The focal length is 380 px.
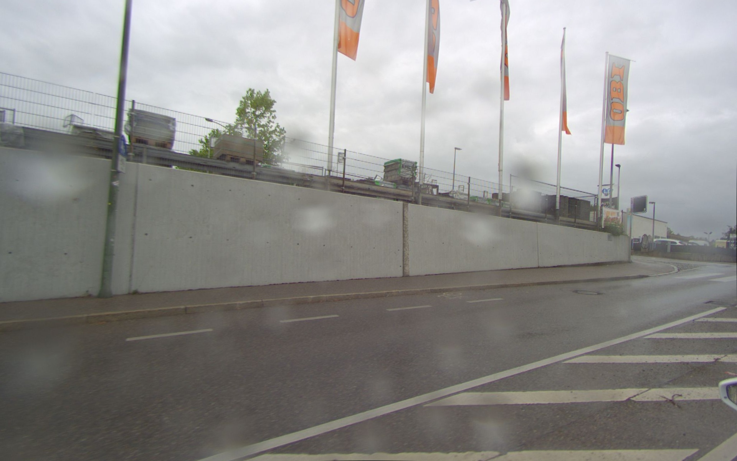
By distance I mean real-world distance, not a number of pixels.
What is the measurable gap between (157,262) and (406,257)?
6555 mm

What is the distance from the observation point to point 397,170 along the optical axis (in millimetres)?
12326

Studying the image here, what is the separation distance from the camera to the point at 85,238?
7027 mm

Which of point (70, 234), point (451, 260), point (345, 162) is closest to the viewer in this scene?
point (70, 234)

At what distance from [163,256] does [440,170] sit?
28.4 ft

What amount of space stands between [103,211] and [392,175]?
7859 mm

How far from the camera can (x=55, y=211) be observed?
6.80 metres

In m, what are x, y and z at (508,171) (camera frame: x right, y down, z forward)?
(5.57, -2.42, 15.37)

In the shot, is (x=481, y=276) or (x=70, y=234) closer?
(x=70, y=234)

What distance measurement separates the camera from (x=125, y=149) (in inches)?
300

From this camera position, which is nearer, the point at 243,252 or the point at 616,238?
the point at 243,252

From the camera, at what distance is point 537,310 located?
703cm

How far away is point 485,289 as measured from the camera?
9.21 meters

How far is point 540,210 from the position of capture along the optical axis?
16.5m

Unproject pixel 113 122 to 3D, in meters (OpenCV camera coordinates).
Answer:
(-4.72, -1.95, 6.91)

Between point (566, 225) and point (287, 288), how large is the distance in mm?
12986

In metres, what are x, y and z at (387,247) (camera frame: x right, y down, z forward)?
(0.47, 0.40, 10.95)

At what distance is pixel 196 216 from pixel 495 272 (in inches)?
333

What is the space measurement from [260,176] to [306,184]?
4.01ft

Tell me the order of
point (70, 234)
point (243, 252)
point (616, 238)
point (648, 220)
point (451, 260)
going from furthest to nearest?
point (648, 220) → point (616, 238) → point (451, 260) → point (243, 252) → point (70, 234)

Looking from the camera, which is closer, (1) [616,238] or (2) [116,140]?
(2) [116,140]

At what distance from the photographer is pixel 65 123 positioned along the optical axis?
25.0 ft

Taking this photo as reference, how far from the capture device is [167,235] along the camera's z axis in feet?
25.5
